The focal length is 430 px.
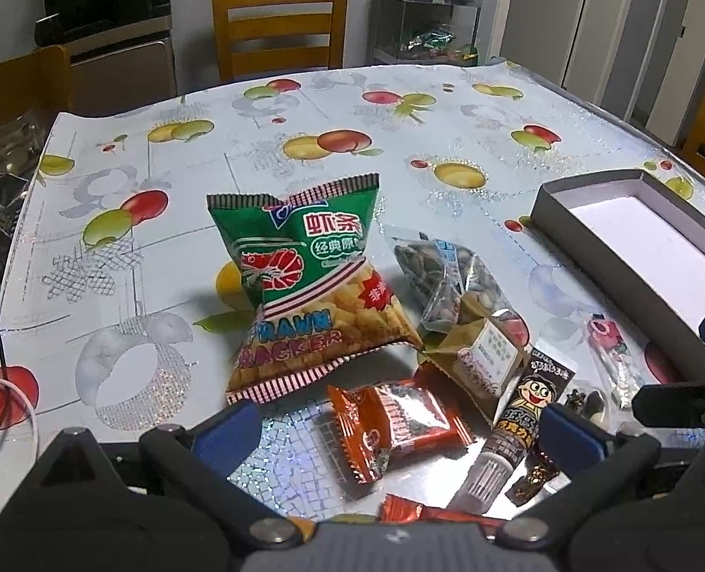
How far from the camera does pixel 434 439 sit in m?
0.208

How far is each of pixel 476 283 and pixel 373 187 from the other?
10.0cm

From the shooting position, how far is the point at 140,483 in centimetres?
8.9

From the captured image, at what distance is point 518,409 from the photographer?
0.220m

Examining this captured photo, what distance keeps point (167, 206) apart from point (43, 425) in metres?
0.229

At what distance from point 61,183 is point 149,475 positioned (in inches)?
18.14

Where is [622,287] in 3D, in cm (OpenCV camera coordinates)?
(21.0, 0.0, 29.0)

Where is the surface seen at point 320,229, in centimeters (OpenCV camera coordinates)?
(-1.7, -3.0, 22.6)

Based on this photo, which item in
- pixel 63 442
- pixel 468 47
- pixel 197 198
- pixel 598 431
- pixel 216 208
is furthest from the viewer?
pixel 468 47

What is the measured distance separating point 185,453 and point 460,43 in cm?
168.0

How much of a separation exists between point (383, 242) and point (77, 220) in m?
0.303

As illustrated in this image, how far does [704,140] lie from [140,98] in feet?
5.071

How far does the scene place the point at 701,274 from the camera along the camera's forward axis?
332 millimetres

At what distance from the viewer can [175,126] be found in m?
0.501

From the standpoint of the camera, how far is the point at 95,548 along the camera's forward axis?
0.047 metres

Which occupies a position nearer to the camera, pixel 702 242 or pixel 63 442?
pixel 63 442

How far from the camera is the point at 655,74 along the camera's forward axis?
2.377 meters

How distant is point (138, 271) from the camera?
12.36 inches

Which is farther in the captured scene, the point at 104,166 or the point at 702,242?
the point at 104,166

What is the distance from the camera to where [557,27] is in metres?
2.064

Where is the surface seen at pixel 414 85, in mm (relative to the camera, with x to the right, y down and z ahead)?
(92, -321, 628)

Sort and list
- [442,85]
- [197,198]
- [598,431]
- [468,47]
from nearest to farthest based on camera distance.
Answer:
[598,431], [197,198], [442,85], [468,47]
